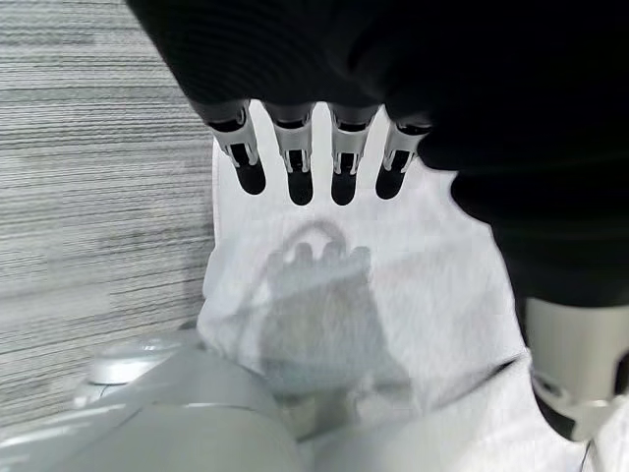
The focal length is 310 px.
The z-distance from the camera to the surface at (x=543, y=258) is 2.4 inches.
Measured from the camera, the surface at (x=174, y=120) sits behind the surface at (x=482, y=307) by 8.9 inches.
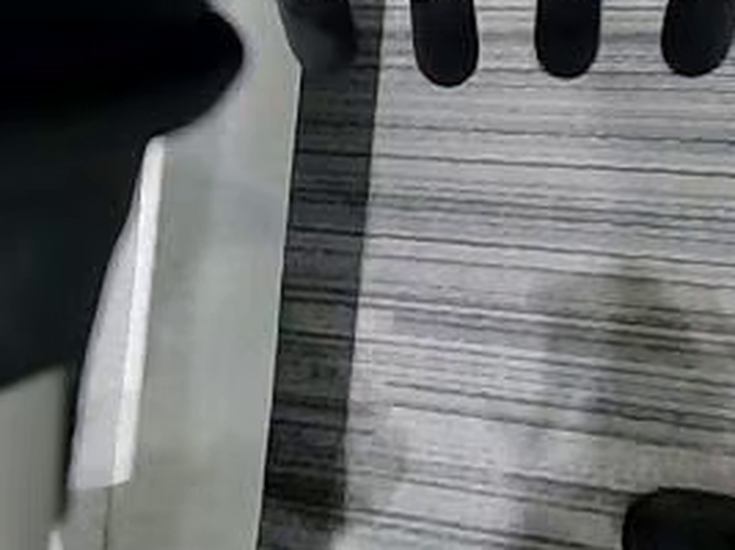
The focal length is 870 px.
The z-distance from the camera to the surface at (x=557, y=169) is 22.7 inches.
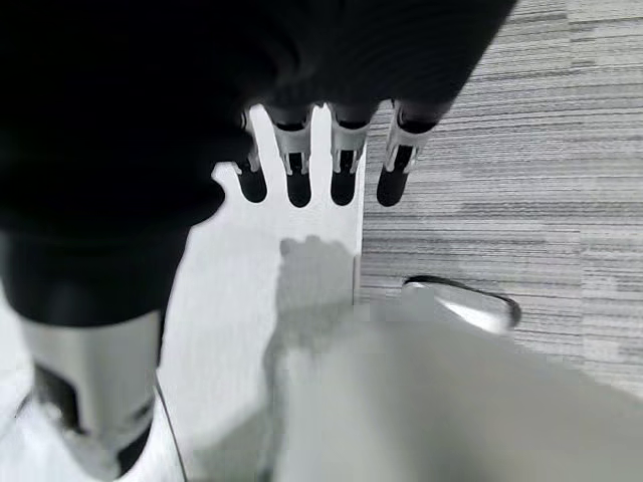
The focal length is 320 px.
The z-distance from the camera to the surface at (x=284, y=425) is 8.3 inches.
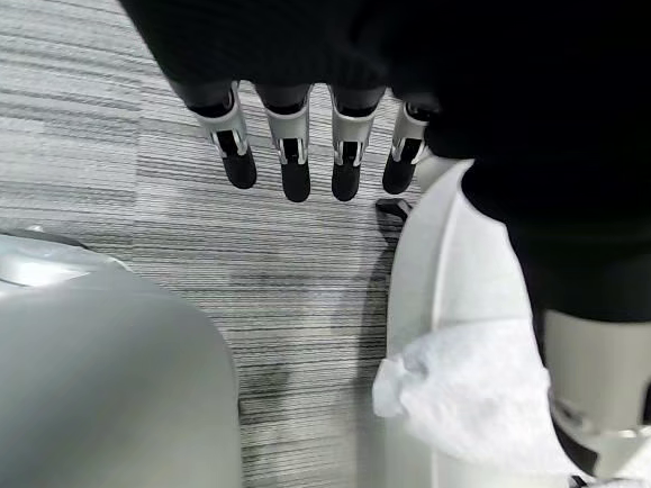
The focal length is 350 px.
The z-distance from the camera to the surface at (x=594, y=291) is 2.6 inches.
